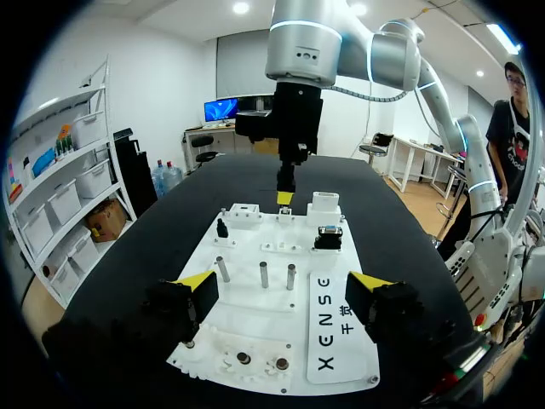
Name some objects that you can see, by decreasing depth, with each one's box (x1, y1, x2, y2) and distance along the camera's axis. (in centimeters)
computer monitor: [204, 98, 238, 122], 260.9 cm
black stool: [191, 135, 218, 167], 206.1 cm
black stool: [359, 133, 393, 167], 190.5 cm
cardboard box: [254, 138, 278, 154], 170.6 cm
metal peg: [216, 256, 230, 283], 18.6 cm
metal peg: [260, 262, 268, 288], 18.1 cm
metal peg: [287, 264, 296, 291], 17.8 cm
white assembly board: [168, 204, 380, 395], 16.4 cm

